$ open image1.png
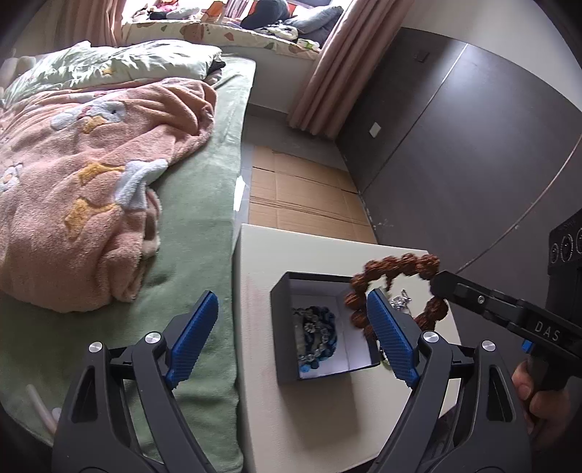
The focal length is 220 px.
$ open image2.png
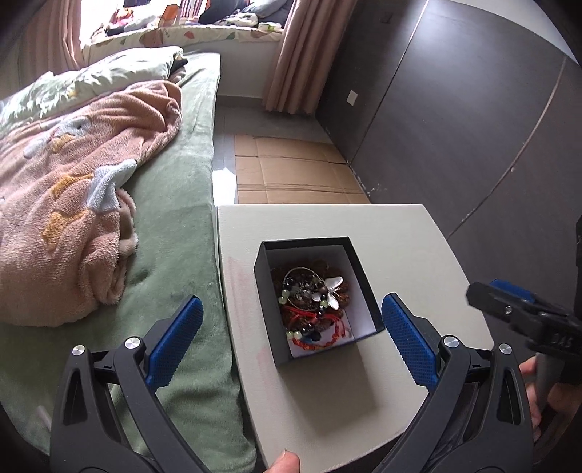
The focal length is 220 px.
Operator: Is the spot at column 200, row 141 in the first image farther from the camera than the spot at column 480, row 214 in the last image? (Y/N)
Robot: N
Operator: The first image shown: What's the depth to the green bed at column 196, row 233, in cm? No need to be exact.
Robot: 30
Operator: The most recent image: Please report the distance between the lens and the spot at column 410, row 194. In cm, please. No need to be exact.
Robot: 90
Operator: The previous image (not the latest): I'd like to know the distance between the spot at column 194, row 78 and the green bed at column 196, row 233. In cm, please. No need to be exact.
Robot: 54
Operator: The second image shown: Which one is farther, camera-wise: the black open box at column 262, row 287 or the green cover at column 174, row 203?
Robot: green cover
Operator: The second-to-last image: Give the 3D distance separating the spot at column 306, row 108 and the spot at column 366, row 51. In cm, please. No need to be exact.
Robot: 64
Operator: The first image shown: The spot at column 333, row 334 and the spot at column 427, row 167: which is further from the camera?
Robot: spot at column 427, row 167
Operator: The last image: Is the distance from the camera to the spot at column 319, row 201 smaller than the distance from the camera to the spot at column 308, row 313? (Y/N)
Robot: N
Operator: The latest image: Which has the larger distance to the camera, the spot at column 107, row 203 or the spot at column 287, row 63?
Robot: spot at column 287, row 63
